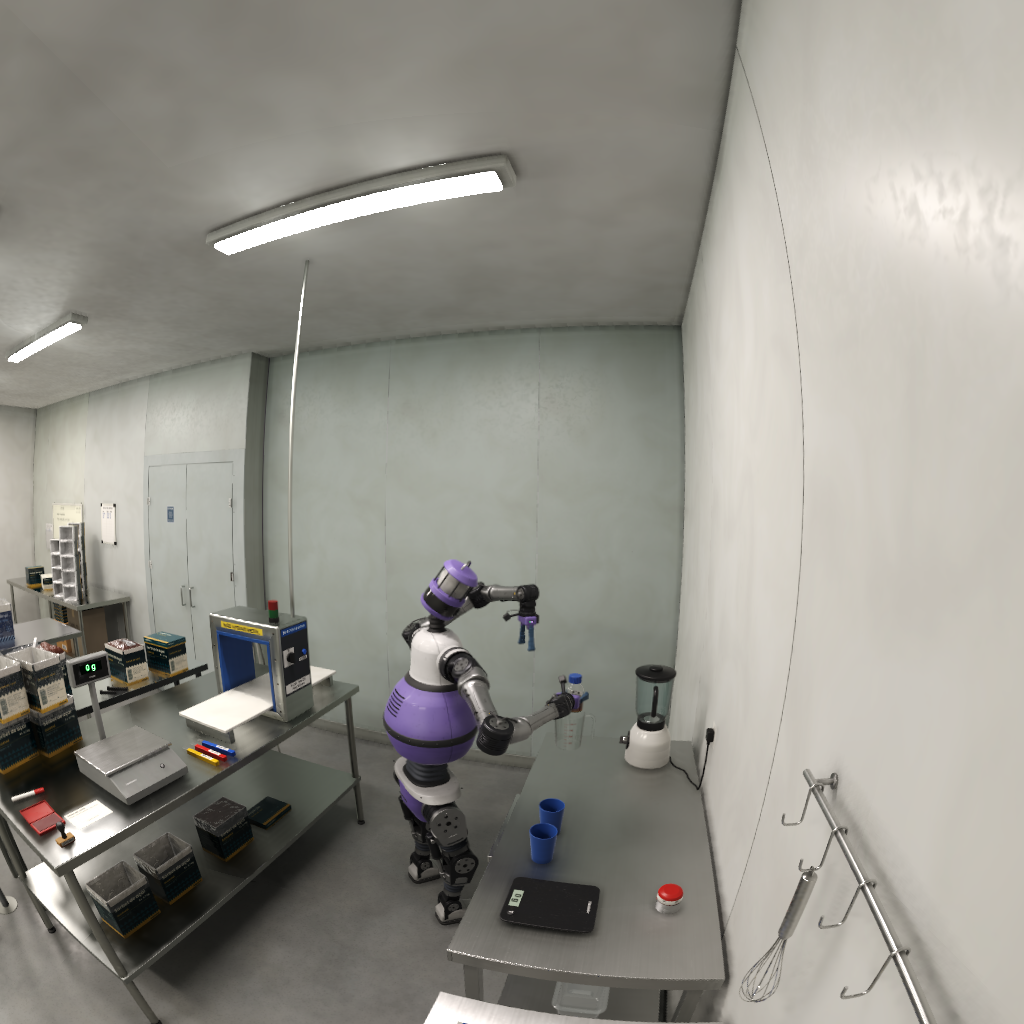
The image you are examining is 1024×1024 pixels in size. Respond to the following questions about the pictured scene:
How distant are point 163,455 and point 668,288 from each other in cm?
410.1

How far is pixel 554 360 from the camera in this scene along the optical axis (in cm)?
309.3

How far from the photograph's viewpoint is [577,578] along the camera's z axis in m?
3.102

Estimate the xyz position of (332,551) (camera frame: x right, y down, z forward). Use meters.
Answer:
(-1.296, 0.285, 3.516)

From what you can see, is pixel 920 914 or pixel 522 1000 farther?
pixel 522 1000

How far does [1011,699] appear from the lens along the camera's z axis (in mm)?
225

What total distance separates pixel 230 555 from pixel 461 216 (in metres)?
3.034

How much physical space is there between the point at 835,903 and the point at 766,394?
3.235 ft

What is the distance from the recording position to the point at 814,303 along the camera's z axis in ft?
2.203

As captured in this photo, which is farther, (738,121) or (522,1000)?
(522,1000)

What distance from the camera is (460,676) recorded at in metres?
1.624

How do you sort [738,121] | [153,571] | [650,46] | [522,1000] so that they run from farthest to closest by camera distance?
1. [153,571]
2. [522,1000]
3. [738,121]
4. [650,46]

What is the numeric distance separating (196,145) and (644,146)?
1.382 meters

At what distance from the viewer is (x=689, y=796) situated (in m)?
1.429

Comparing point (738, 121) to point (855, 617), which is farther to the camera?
point (738, 121)

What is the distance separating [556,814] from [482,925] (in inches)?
16.34

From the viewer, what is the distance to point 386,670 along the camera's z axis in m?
3.444

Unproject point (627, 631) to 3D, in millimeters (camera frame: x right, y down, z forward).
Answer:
(714, 739, 3036)

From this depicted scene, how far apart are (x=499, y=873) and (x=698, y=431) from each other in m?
1.993

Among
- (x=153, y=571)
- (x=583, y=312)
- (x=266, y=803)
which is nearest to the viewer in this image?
(x=266, y=803)

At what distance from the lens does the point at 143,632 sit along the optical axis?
3.855 meters

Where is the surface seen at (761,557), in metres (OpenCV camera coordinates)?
(0.574, 0.105, 1.073)

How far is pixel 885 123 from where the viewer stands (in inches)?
12.93
